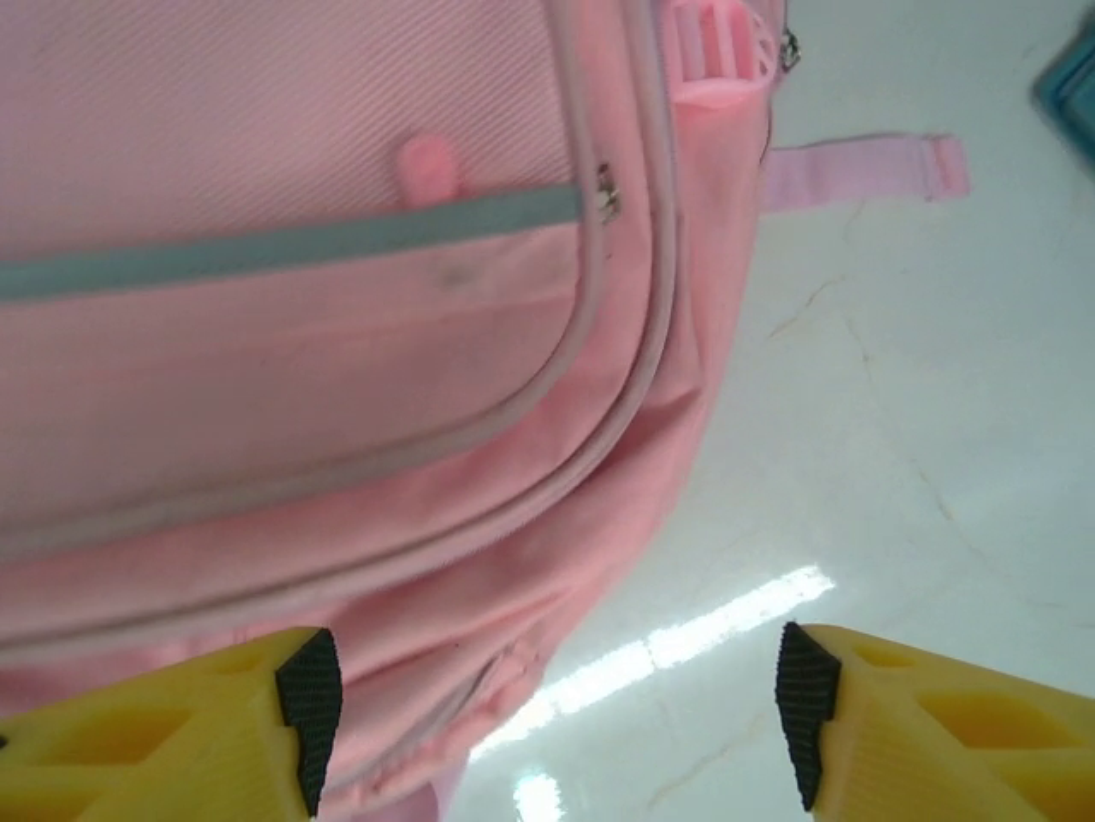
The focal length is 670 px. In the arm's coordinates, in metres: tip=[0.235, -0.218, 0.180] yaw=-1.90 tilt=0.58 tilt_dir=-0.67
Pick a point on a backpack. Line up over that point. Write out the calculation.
Backpack: at (373, 281)
Where the gripper would land: (493, 565)
Offset right in the picture ≈ -0.030 m
Offset up in the picture ≈ 0.069 m
Picture right, in the arm's axes = (cos(yaw), sin(yaw)) = (cos(-1.90), sin(-1.90)) = (-0.323, -0.946)
Picture up, in the arm's axes = (-sin(yaw), cos(yaw)) = (0.946, -0.323)
Move = offset right · picture right + offset up · picture up = -0.030 · (-0.323, -0.946) + 0.069 · (0.946, -0.323) = (0.075, 0.006) m
New position = tip + move = (0.235, -0.218) + (0.075, 0.006) = (0.310, -0.212) m
Length of the move = √(0.075² + 0.006²) = 0.075 m
Lined up to begin with (within 0.02 m)? 0.075 ≥ 0.02, so no
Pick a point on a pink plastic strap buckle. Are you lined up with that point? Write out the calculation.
Pink plastic strap buckle: at (721, 47)
Where the gripper would land: (493, 565)
Offset right in the picture ≈ 0.067 m
Offset up in the picture ≈ 0.148 m
Picture right, in the arm's axes = (cos(yaw), sin(yaw)) = (cos(-1.90), sin(-1.90)) = (-0.323, -0.946)
Picture up, in the arm's axes = (-sin(yaw), cos(yaw)) = (0.946, -0.323)
Move = offset right · picture right + offset up · picture up = 0.067 · (-0.323, -0.946) + 0.148 · (0.946, -0.323) = (0.118, -0.111) m
New position = tip + move = (0.235, -0.218) + (0.118, -0.111) = (0.353, -0.329) m
Length of the move = √(0.118² + (-0.111)²) = 0.162 m
Lined up (within 0.02 m)? 0.162 ≥ 0.02, so no
